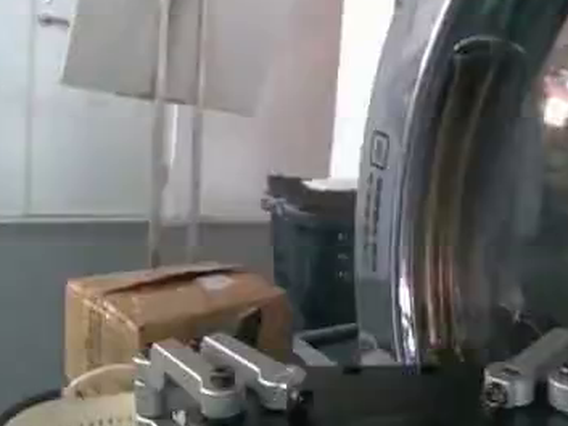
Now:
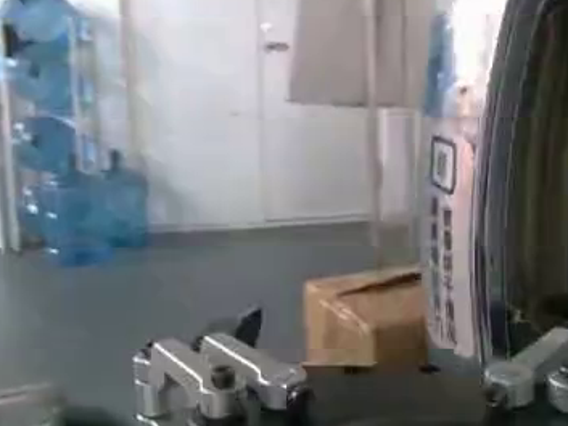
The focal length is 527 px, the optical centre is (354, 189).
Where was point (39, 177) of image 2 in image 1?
out of view
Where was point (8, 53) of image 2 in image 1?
out of view
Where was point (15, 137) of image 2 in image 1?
out of view
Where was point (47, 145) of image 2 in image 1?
out of view
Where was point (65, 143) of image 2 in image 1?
out of view
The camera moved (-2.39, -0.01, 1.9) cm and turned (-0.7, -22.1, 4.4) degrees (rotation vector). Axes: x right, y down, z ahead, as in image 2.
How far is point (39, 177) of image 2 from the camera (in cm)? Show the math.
Same point in image 1: out of view, so can't triangulate
Depth ≈ 180.0 cm
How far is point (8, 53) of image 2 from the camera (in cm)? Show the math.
Same point in image 1: out of view, so can't triangulate
Depth ≈ 171.2 cm
